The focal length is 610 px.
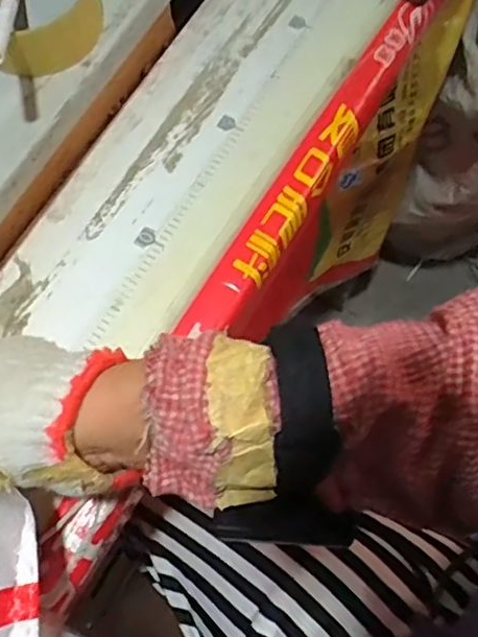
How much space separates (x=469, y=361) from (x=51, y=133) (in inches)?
10.49

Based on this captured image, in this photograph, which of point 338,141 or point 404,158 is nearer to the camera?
point 338,141

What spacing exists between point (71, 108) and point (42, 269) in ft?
0.320

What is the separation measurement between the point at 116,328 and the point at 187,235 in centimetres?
7.5

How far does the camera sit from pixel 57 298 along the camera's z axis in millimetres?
379

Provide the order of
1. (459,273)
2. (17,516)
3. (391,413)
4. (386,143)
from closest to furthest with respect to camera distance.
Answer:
1. (391,413)
2. (17,516)
3. (386,143)
4. (459,273)

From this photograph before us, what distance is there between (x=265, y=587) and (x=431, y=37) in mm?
549

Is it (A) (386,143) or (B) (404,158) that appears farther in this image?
(B) (404,158)

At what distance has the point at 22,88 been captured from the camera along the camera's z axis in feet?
1.216

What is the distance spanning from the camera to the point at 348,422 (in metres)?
0.242

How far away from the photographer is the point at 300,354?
0.250 metres

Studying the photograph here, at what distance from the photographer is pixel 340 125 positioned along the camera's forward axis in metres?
0.421

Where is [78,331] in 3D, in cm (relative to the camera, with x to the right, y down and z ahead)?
(-9.6, 0.9, 36.9)

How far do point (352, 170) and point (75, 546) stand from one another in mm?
510

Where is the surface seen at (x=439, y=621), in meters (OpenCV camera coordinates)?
(0.129, 0.196, 0.375)

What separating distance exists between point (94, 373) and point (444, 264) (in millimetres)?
1077

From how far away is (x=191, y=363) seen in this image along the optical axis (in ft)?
0.806

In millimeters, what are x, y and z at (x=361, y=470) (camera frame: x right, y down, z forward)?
(52, 64, 252)

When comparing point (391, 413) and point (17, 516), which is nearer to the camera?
point (391, 413)

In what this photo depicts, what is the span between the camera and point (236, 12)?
0.465 metres

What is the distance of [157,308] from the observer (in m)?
0.374

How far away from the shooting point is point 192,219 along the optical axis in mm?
396

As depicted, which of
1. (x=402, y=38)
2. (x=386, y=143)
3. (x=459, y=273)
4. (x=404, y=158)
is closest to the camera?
(x=402, y=38)
